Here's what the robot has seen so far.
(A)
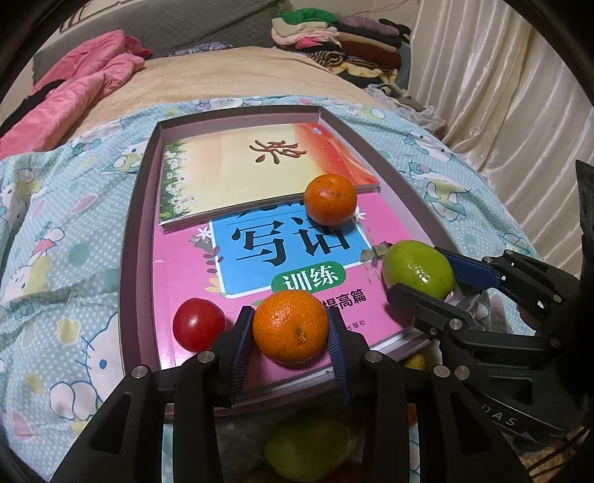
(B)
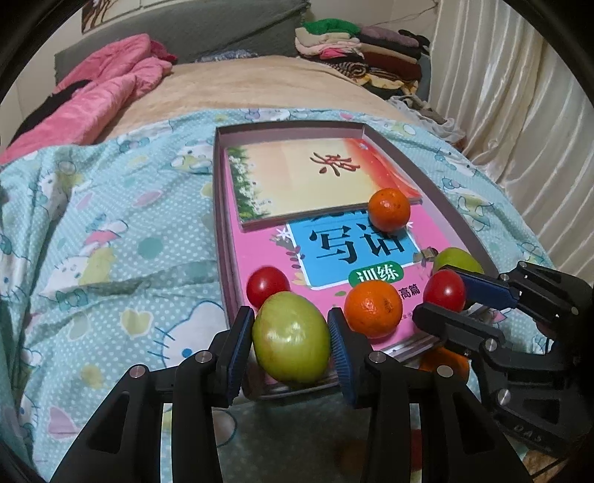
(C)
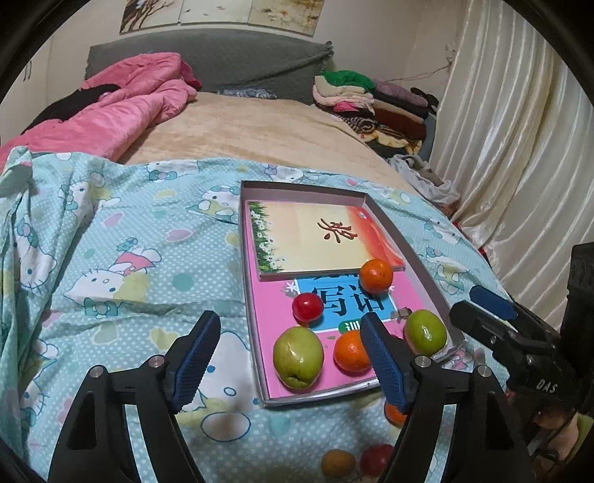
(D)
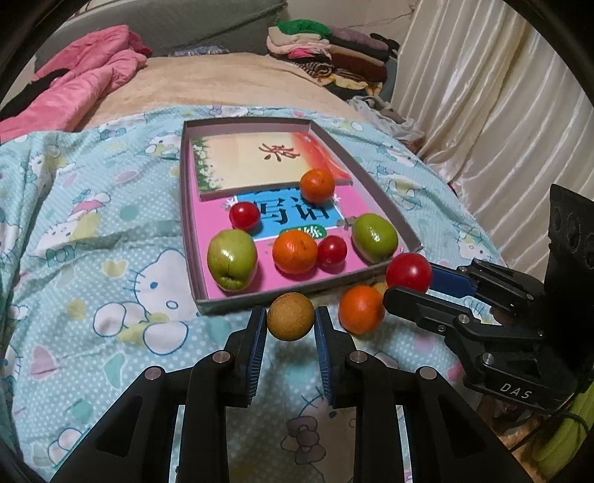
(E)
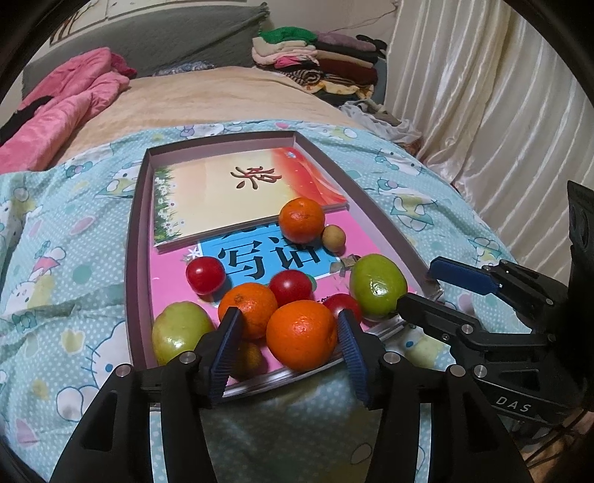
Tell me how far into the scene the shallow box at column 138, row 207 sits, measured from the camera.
Approximately 17.8 centimetres.

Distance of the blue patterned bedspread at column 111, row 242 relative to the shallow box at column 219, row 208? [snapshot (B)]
Approximately 10.4 centimetres.

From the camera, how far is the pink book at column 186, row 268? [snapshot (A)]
Approximately 14.4 centimetres.

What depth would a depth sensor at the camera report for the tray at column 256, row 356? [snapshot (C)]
Approximately 15.5 centimetres.

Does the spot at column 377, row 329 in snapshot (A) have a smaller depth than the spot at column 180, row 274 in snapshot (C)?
Yep.

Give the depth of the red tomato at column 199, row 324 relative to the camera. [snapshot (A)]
Approximately 10.1 centimetres.

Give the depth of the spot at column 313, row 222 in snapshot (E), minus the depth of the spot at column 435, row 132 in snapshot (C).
-115.8 centimetres.

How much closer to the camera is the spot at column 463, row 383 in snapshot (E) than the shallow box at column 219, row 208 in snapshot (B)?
12.1 centimetres.

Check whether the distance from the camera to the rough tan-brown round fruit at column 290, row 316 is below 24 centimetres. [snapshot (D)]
Yep.

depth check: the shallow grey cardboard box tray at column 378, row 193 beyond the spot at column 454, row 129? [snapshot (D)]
Nope.

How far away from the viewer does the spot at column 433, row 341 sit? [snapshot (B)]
Approximately 11.7 centimetres.

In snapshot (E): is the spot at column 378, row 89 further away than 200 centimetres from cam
Nope.

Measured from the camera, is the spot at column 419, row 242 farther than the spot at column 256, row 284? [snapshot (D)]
Yep.

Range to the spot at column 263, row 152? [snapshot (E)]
Approximately 29.7 centimetres.

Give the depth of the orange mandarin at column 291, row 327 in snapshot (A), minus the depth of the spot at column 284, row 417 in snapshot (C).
-3.9 centimetres.

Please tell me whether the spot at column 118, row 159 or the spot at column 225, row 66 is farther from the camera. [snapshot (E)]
The spot at column 225, row 66.

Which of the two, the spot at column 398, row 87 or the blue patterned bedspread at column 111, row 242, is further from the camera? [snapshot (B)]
The spot at column 398, row 87.

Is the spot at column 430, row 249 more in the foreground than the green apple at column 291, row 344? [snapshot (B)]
Nope.

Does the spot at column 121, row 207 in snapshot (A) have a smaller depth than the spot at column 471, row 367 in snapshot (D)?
Nope.

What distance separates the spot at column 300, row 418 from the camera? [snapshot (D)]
Approximately 13.5 centimetres.

